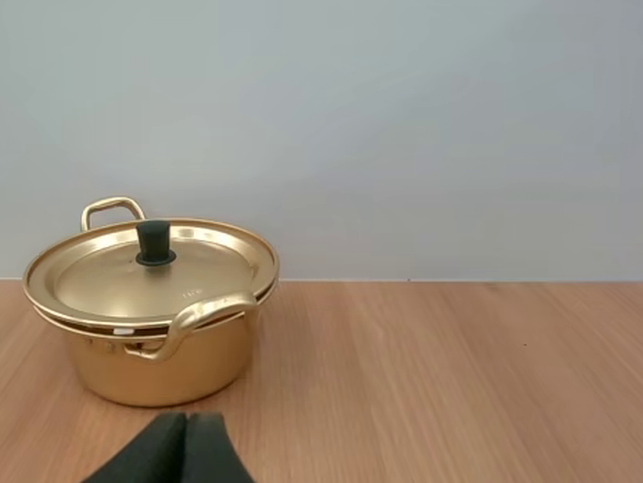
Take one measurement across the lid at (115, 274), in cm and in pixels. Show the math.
Actual size ~ 16.6 cm
Edge pixels: (25, 274), (276, 274)
Apparent size = 276 - 25 = 251 px
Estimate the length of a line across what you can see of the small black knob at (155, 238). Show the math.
Actual size ~ 3.0 cm
Edge pixels: (155, 221), (155, 265)
Apparent size = 265 - 221 = 44 px
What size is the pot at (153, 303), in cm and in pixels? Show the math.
Actual size ~ 15.4 cm
Edge pixels: (25, 274), (253, 334)
Apparent size = sqrt((253 - 25)**2 + (334 - 274)**2) = 236 px
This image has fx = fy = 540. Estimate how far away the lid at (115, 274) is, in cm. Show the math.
Depth = focal length * actual size / apparent size = 540 * 16.6 / 251 = 35.7 cm
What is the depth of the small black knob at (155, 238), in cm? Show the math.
Depth = focal length * actual size / apparent size = 540 * 3.0 / 44 = 36.8 cm
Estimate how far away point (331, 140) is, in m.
0.44
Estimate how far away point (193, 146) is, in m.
0.45
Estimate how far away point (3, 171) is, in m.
0.47
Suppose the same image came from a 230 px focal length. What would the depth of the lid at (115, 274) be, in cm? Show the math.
Depth = focal length * actual size / apparent size = 230 * 16.6 / 251 = 15.2 cm
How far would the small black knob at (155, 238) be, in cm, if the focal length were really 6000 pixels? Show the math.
Depth = focal length * actual size / apparent size = 6000 * 3.0 / 44 = 409.1 cm
